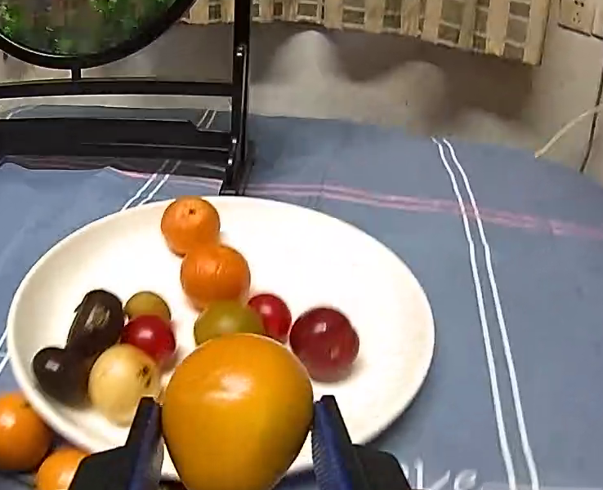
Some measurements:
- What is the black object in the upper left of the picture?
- It is a black stand holding a round panel with green in it.
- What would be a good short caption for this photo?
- Gripper holding a fruit above a plate
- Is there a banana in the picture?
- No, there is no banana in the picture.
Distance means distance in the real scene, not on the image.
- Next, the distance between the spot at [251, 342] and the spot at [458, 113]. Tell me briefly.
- Around 105.9 cm, point to point.
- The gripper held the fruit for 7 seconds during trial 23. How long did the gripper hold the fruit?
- The gripper held the fruit for 7 seconds.
